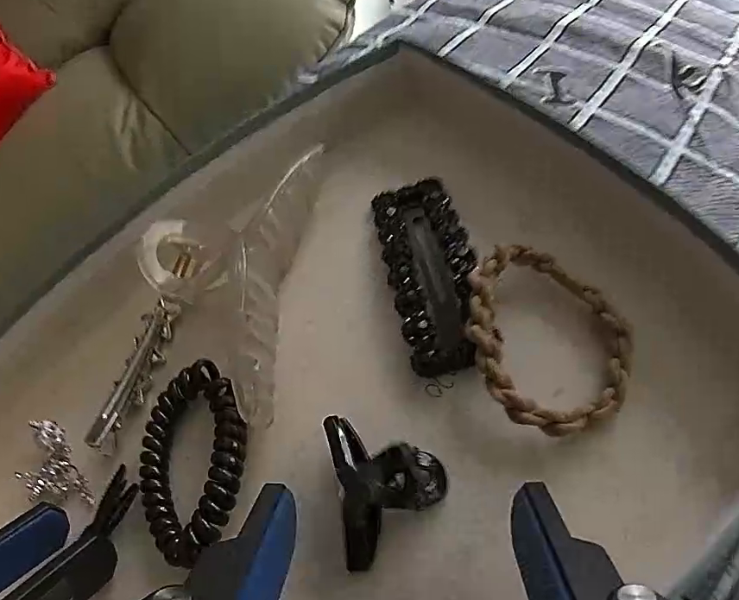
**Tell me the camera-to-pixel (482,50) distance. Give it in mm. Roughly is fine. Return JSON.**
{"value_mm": 250}

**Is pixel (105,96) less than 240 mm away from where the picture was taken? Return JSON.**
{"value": false}

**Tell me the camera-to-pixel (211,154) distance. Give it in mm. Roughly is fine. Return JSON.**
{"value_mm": 202}

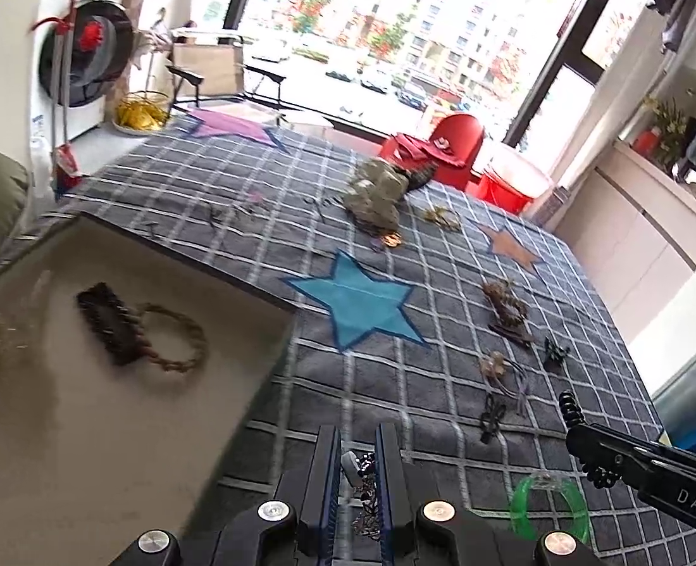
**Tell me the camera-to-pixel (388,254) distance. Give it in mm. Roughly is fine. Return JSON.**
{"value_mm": 422}

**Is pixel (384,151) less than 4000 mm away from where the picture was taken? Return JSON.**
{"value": true}

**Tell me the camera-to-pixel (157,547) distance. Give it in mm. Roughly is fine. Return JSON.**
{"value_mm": 58}

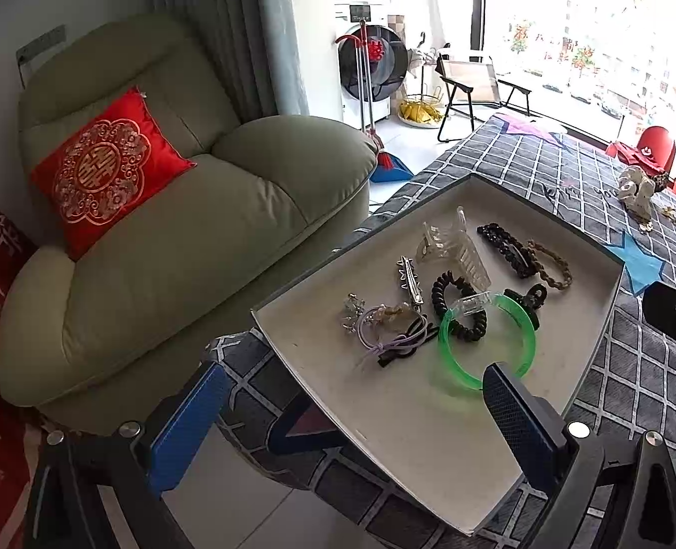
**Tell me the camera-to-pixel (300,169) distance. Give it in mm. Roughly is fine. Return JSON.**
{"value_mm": 569}

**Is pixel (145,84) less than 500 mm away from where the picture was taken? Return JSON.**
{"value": false}

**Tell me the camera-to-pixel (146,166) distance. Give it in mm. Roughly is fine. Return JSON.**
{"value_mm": 642}

